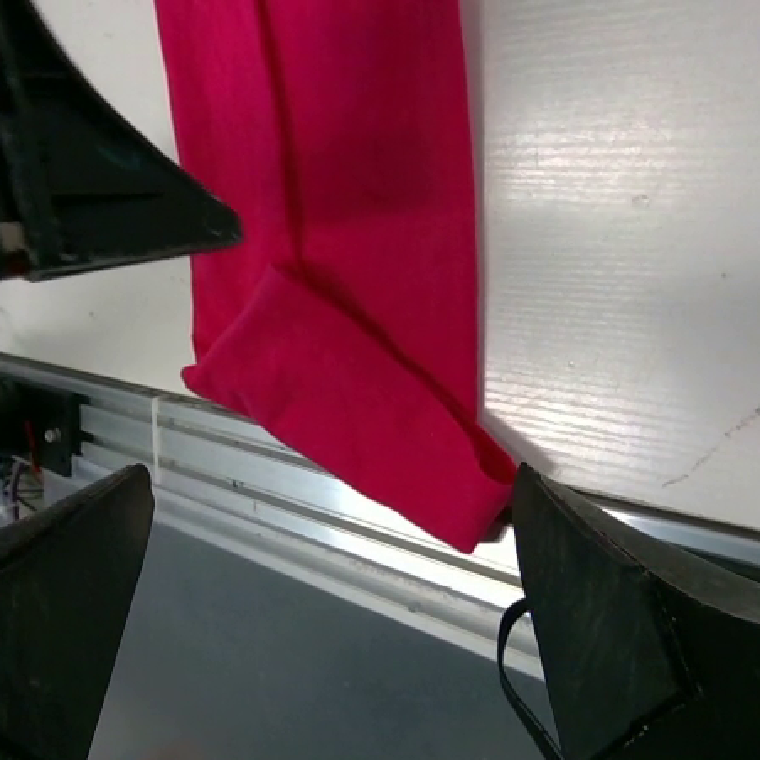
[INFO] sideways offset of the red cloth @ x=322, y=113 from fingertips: 1.2 cm to the left
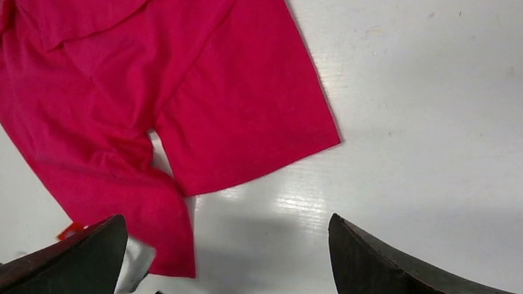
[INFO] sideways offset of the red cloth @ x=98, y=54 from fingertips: 17.3 cm to the left
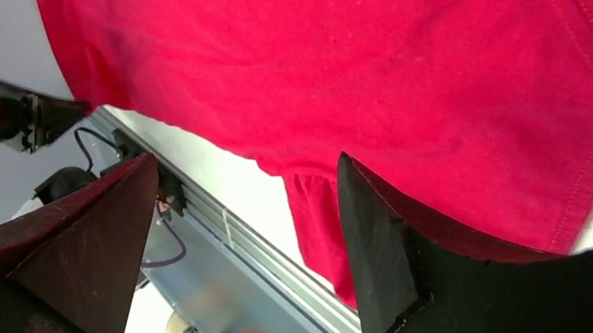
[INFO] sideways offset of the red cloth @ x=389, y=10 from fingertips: 6.9 cm to the right
